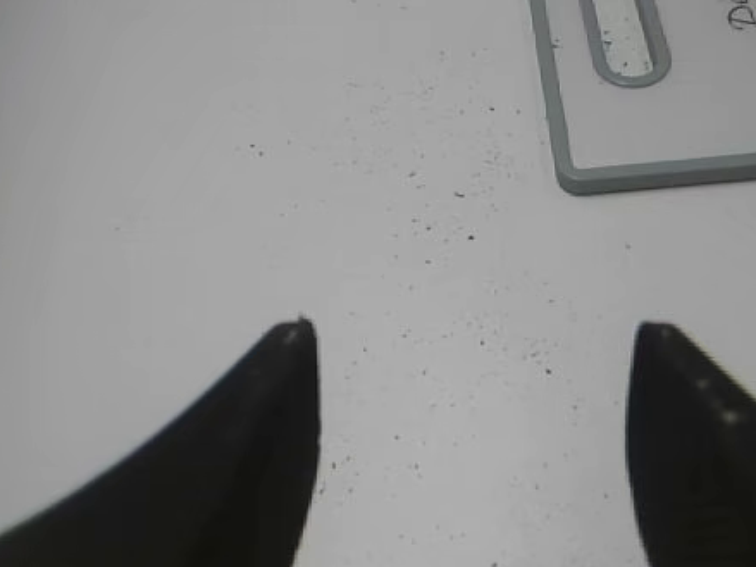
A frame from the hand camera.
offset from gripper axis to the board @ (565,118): Right by 5.0 centimetres / down by 5.6 centimetres.
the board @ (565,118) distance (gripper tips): 31.3 centimetres.
